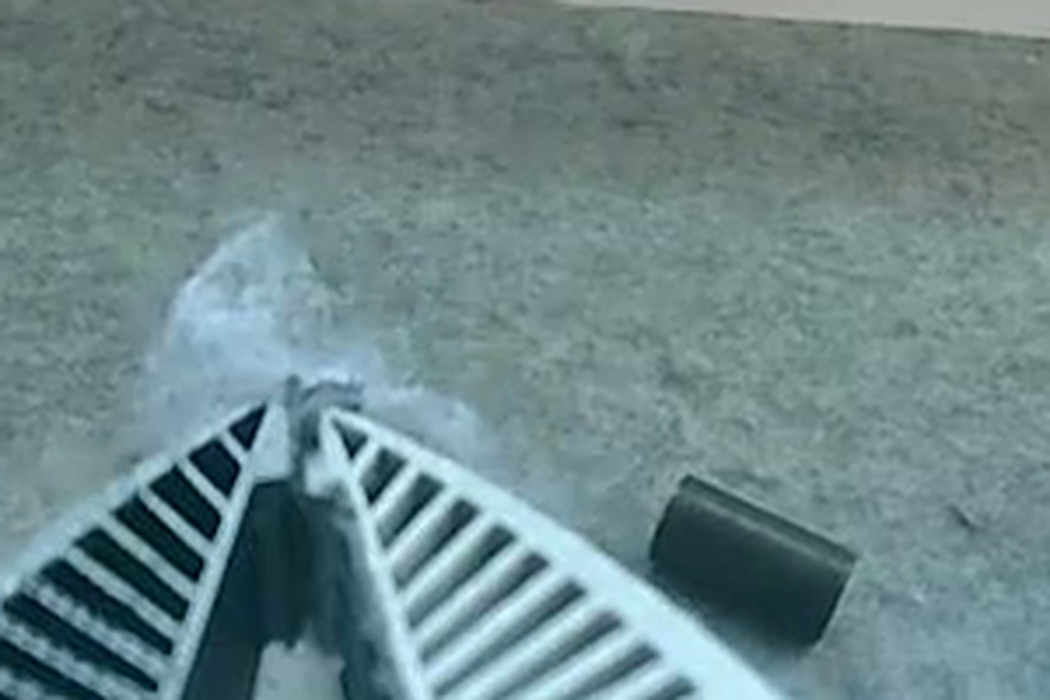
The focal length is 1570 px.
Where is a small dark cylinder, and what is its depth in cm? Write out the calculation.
Location: (726, 547)
Opposite edges: (663, 521), (834, 602)
Size in the image = √((834 − 663)² + (602 − 521)²) = 189 px
Physical size ≈ 3.3 cm
Distance = focal length × physical size ÷ size in the image = 1570 × 3.3 ÷ 189 = 27.4 cm
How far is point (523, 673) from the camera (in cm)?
9.9
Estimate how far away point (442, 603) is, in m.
0.108
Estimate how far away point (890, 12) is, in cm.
50.6
